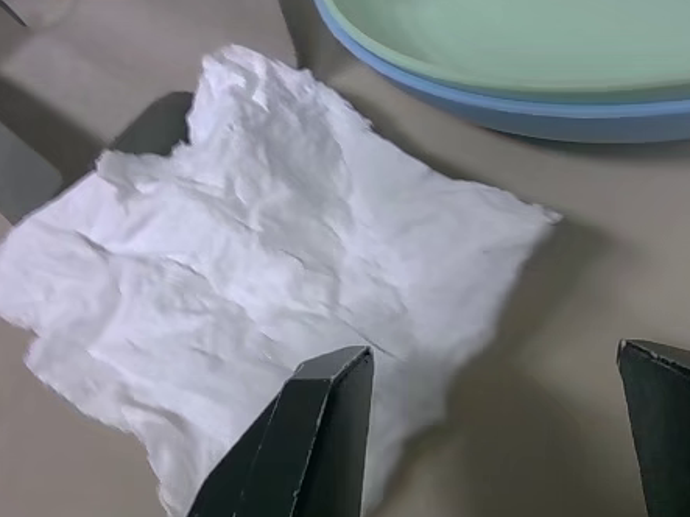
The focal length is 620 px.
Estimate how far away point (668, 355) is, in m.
0.090
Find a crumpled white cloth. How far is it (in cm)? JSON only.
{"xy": [262, 285], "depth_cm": 13.7}
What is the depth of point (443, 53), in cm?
17.5
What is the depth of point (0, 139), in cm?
17.9
